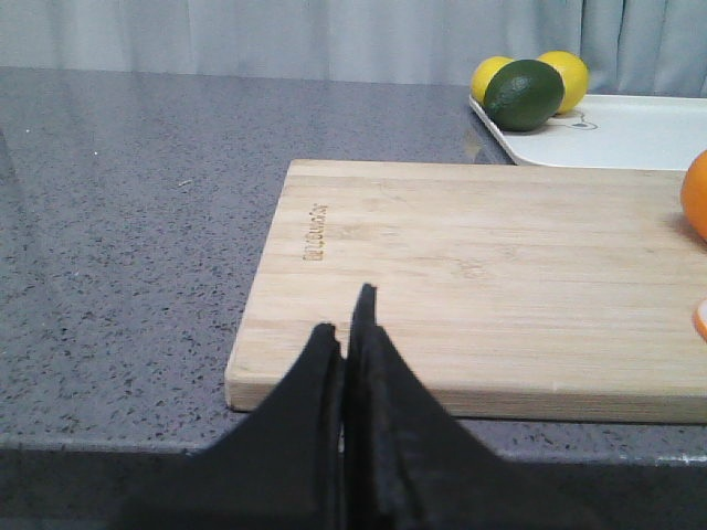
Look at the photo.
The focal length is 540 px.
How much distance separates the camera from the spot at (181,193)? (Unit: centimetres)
38.4 cm.

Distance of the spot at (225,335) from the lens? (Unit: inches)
9.5 in.

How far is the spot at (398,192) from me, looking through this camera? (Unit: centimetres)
35.5 cm.

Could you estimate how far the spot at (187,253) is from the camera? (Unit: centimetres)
30.7 cm.

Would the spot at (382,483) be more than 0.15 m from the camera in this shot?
No.

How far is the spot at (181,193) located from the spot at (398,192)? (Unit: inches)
6.1 in.

